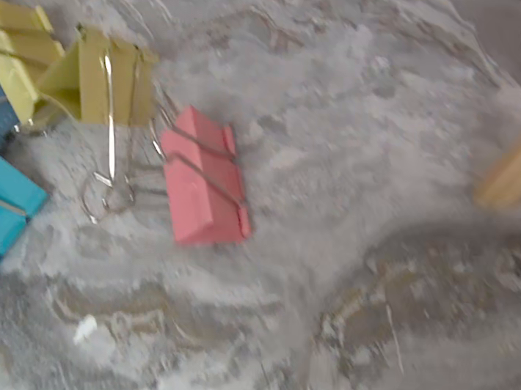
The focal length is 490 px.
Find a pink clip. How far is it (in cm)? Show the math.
Location: (199, 144)
Opposite edges: (165, 182), (238, 170)
Apparent size = √((238 - 165)² + (182 - 170)²) = 74 px
Real size ≈ 3.4 cm
Distance = focal length × real size / apparent size = 490 × 3.4 / 74 = 22.5 cm
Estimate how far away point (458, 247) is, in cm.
22.0
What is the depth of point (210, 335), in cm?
21.9
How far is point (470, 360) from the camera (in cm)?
20.8
